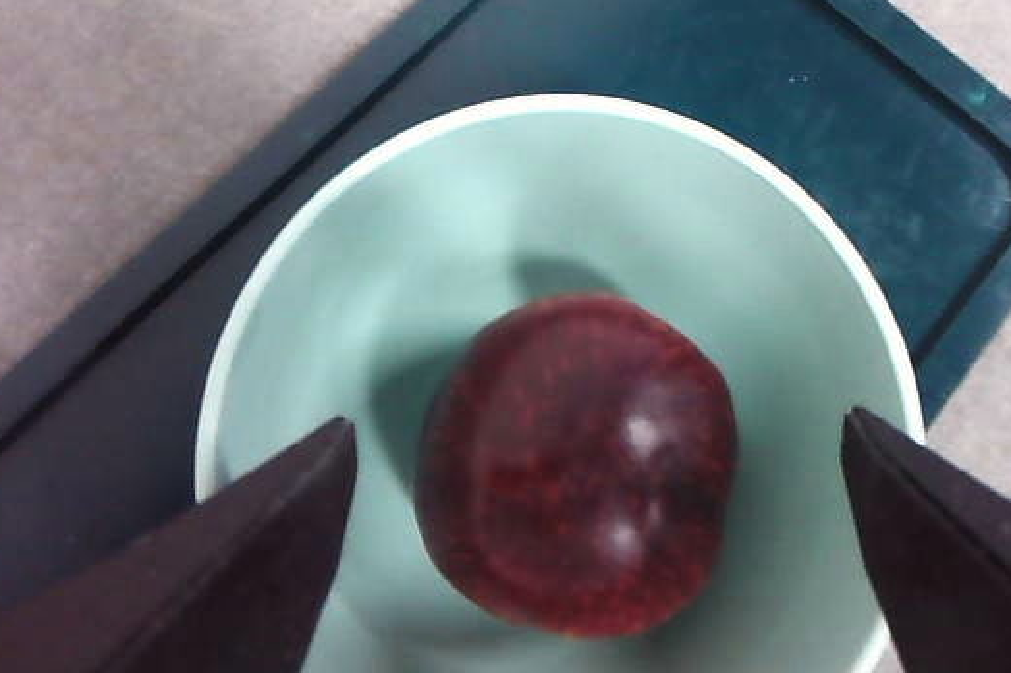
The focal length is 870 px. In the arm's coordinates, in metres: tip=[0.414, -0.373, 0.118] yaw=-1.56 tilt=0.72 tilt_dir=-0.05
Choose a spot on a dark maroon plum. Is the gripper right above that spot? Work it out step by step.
Dark maroon plum: at (579, 467)
Spot straight below the gripper: (600, 458)
Error right in the picture ≈ -0.004 m
Error up in the picture ≈ -0.001 m
Picture right, in the arm's axes = (cos(yaw), sin(yaw)) = (cos(-1.56), sin(-1.56)) = (0.011, -1.000)
Picture up, in the arm's axes = (-sin(yaw), cos(yaw)) = (1.000, 0.011)
Move = error right · picture right + error up · picture up = -0.004 · (0.011, -1.000) + (-0.001) · (1.000, 0.011) = (-0.001, 0.004) m
New position = tip + move = (0.414, -0.373) + (-0.001, 0.004) = (0.413, -0.369) m
Length of the move = √((-0.001)² + 0.004²) = 0.004 m
Lined up (within 0.02 m)? 0.004 < 0.02, so yes
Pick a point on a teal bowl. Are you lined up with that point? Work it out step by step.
Teal bowl: at (359, 265)
Spot straight below the gripper: (600, 458)
Error right in the picture ≈ -0.050 m
Error up in the picture ≈ 0.043 m
Picture right, in the arm's axes = (cos(yaw), sin(yaw)) = (cos(-1.56), sin(-1.56)) = (0.011, -1.000)
Picture up, in the arm's axes = (-sin(yaw), cos(yaw)) = (1.000, 0.011)
Move = error right · picture right + error up · picture up = -0.050 · (0.011, -1.000) + 0.043 · (1.000, 0.011) = (0.042, 0.050) m
New position = tip + move = (0.414, -0.373) + (0.042, 0.050) = (0.456, -0.323) m
Length of the move = √(0.042² + 0.050²) = 0.065 m
Lined up (within 0.02 m)? 0.065 ≥ 0.02, so no
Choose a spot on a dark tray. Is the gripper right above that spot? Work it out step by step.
Dark tray: at (782, 33)
Spot straight below the gripper: (600, 458)
Error right in the picture ≈ 0.052 m
Error up in the picture ≈ 0.119 m
Picture right, in the arm's axes = (cos(yaw), sin(yaw)) = (cos(-1.56), sin(-1.56)) = (0.011, -1.000)
Picture up, in the arm's axes = (-sin(yaw), cos(yaw)) = (1.000, 0.011)
Move = error right · picture right + error up · picture up = 0.052 · (0.011, -1.000) + 0.119 · (1.000, 0.011) = (0.120, -0.051) m
New position = tip + move = (0.414, -0.373) + (0.120, -0.051) = (0.534, -0.424) m
Length of the move = √(0.120² + (-0.051)²) = 0.130 m
Lined up (within 0.02 m)? 0.130 ≥ 0.02, so no
